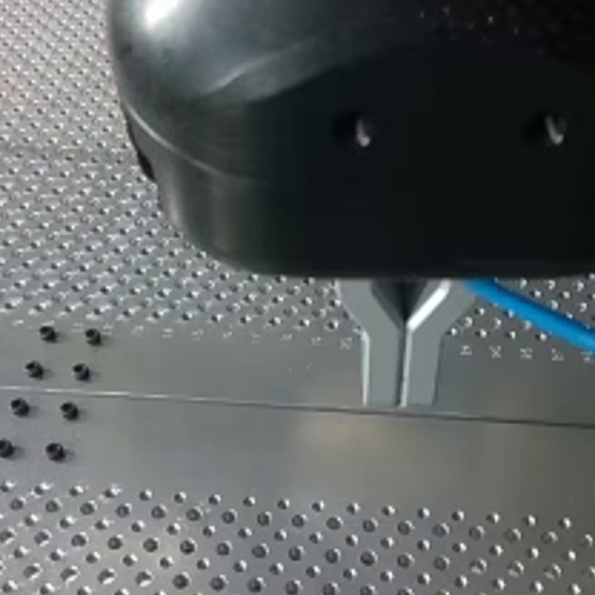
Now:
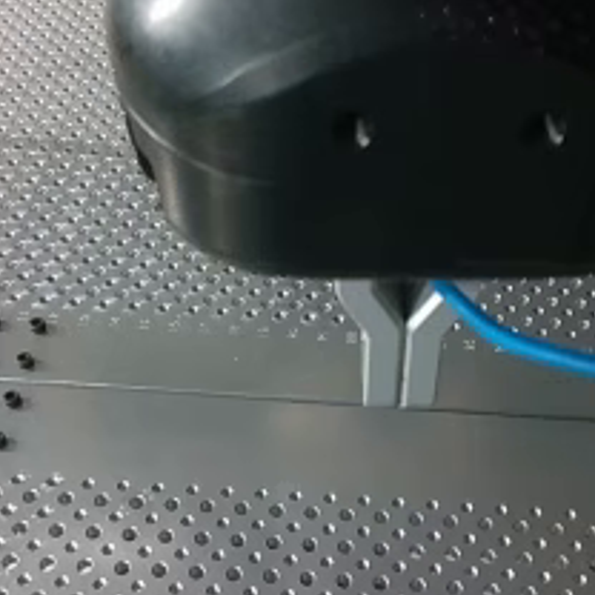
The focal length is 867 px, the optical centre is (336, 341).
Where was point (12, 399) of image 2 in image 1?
[69, 410]
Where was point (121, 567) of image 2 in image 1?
[180, 580]
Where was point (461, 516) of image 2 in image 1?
[524, 530]
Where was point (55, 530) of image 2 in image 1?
[114, 542]
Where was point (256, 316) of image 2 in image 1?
[308, 325]
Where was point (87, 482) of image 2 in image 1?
[144, 493]
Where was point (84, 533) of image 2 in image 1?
[142, 545]
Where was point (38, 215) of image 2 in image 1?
[90, 227]
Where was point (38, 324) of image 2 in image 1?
[93, 336]
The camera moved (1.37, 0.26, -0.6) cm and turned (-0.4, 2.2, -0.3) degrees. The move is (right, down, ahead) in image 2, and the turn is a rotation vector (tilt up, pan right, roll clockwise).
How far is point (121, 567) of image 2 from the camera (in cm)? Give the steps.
In image 1: (180, 580)
Lens distortion: small
Corrected for the turn = (180, 580) rotated by (0.4, -2.2, 0.3) degrees = (144, 574)
Disparity in x = 144 - 121 = 23 px
Pixels from centre = 144 - 336 = -192 px
Depth = (focal length * move right - pixels from centre * move ahead) / disparity = (867 * 1.37 - (-192) * (-0.6)) / 23 = (1187.79 - 115.2) / 23 = 1072.59 / 23 = 46.6 cm
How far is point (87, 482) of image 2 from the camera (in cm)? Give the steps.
In image 1: (144, 493)
Lens distortion: small
Corrected for the turn = (144, 493) rotated by (0.4, -2.2, 0.3) degrees = (108, 487)
Disparity in x = 108 - 87 = 21 px
Pixels from centre = 108 - 336 = -228 px
Depth = (focal length * move right - pixels from centre * move ahead) / disparity = (867 * 1.37 - (-228) * (-0.6)) / 21 = (1187.79 - 136.8) / 21 = 1050.99 / 21 = 50.0 cm
